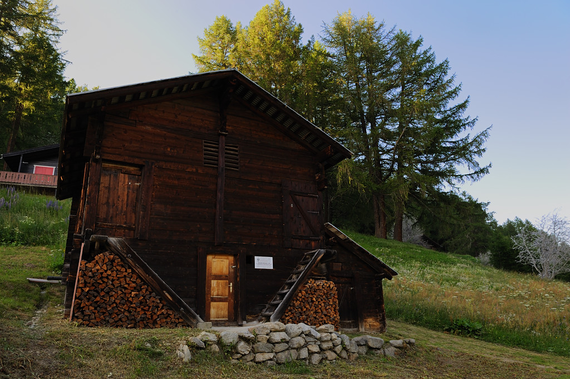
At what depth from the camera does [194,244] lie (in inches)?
492

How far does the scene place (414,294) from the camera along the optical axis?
67.8 ft

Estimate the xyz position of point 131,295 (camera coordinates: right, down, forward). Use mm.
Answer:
(-3791, 2628, 10898)

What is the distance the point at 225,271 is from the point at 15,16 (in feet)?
96.5

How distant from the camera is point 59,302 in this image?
526 inches

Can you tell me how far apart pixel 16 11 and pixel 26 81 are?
4.92 meters

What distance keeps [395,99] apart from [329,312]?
85.5 feet

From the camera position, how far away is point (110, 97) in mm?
11688

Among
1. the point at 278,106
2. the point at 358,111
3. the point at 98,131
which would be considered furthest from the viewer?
the point at 358,111

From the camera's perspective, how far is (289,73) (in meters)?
31.7

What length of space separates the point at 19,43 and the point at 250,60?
664 inches

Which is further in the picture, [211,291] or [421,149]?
[421,149]

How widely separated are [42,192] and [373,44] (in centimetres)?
2839

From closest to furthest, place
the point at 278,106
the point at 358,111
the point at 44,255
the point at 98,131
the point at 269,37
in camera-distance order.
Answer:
the point at 98,131 → the point at 278,106 → the point at 44,255 → the point at 269,37 → the point at 358,111

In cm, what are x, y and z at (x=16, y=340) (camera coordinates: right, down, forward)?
(-488, 275, 802)

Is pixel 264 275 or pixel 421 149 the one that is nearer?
pixel 264 275

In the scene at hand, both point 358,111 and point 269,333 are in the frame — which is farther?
point 358,111

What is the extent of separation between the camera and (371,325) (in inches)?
598

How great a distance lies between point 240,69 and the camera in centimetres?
3241

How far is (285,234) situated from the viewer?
1391 cm

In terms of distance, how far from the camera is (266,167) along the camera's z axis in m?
14.2

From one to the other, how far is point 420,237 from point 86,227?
45.4m

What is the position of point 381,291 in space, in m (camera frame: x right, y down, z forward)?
(3.40, 3.62, 15.59)
